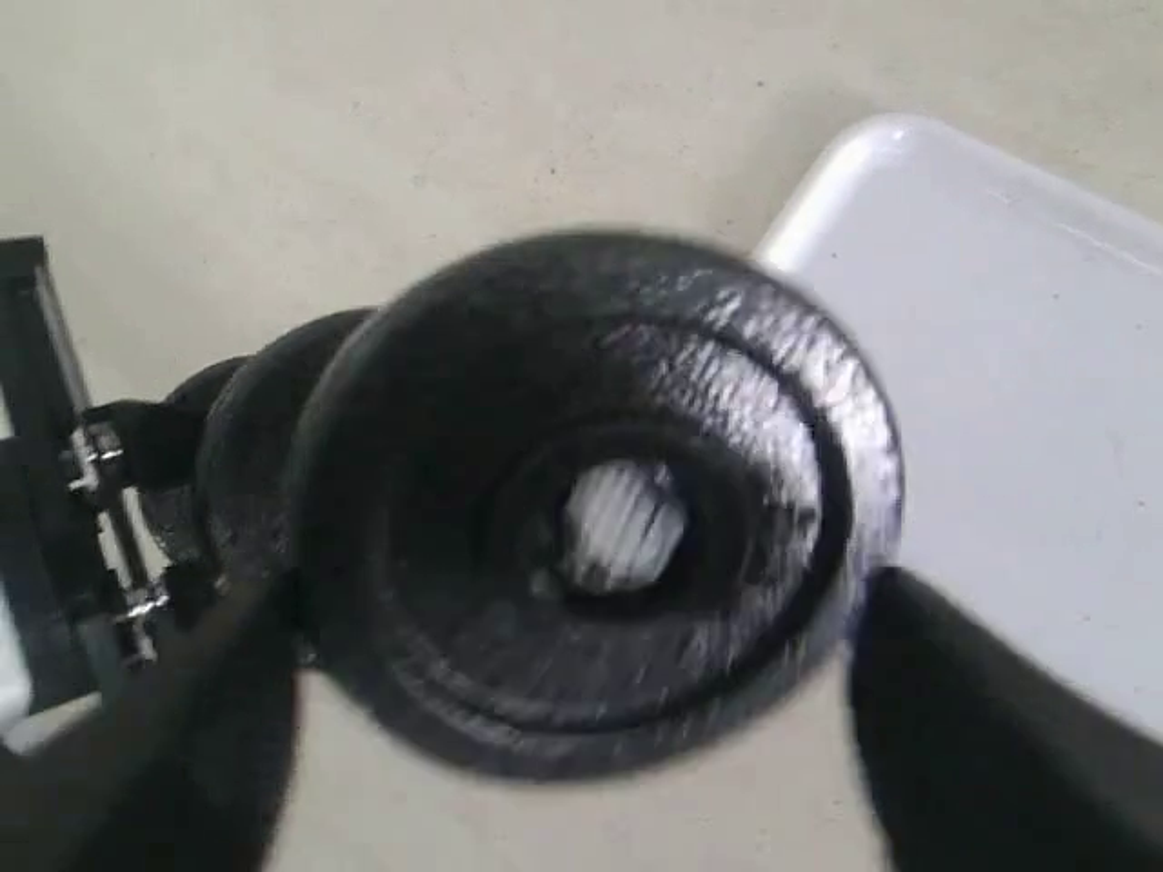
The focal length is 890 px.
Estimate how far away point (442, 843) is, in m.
0.379
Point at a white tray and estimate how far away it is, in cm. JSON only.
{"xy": [1018, 329], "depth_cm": 34.1}
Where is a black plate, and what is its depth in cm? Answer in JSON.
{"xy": [600, 509], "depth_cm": 9.9}
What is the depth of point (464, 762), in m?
0.101
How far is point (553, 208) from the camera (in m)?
0.409
